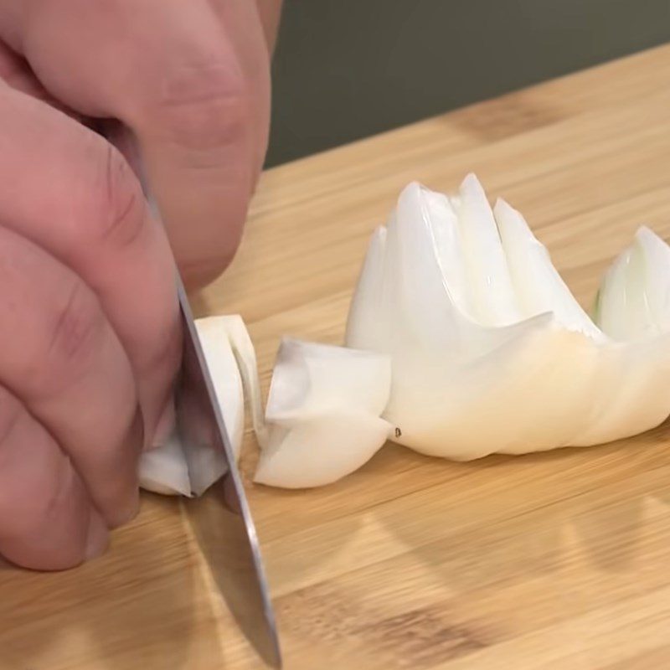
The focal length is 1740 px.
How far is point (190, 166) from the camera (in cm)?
34.0
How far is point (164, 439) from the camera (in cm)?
32.2
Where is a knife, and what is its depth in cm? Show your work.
Location: (223, 502)
Edges: (179, 281), (273, 667)
Size in the image = √((273 - 179)² + (667 - 281)²) = 397 px
True size ≈ 6.8 cm
Distance = focal length × true size / size in the image = 1740 × 6.8 / 397 = 29.8 cm
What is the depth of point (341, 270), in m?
0.39
